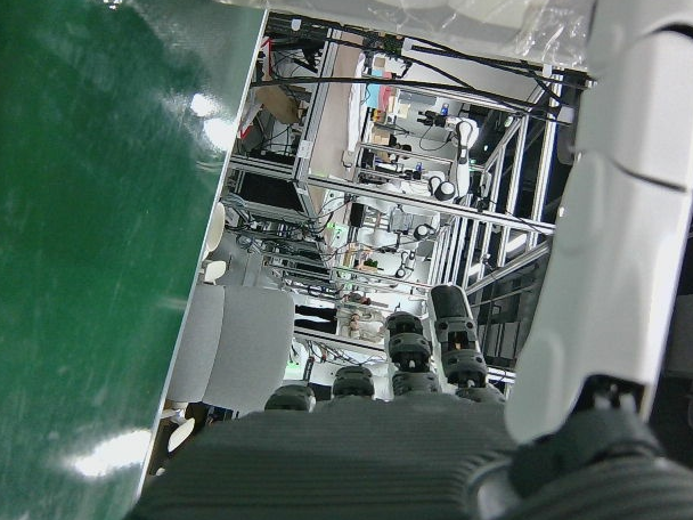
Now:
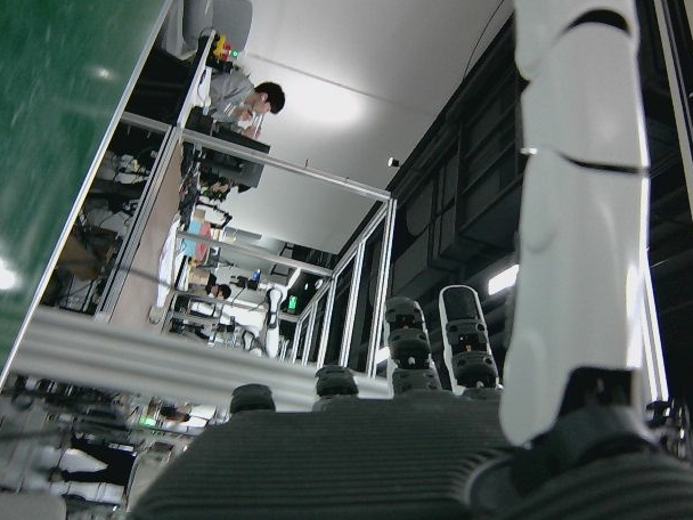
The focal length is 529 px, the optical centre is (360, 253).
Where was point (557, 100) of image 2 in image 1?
moved
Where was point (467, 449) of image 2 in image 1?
on the gripper
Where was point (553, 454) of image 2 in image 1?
on the gripper
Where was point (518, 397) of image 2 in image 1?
on the gripper
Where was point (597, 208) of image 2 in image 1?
moved
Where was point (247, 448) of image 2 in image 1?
on the gripper
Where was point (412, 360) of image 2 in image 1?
on the gripper
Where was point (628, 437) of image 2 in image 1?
on the gripper
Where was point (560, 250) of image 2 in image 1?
moved
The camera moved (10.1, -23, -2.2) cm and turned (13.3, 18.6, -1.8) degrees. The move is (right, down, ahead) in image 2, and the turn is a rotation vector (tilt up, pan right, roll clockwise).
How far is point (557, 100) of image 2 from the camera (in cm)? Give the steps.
Match in image 1: it moved, so can't triangulate
Estimated depth ≈ 9.1 cm
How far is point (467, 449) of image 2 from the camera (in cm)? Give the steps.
Match in image 1: it moves with the camera, so can't triangulate
Estimated depth ≈ 9.5 cm
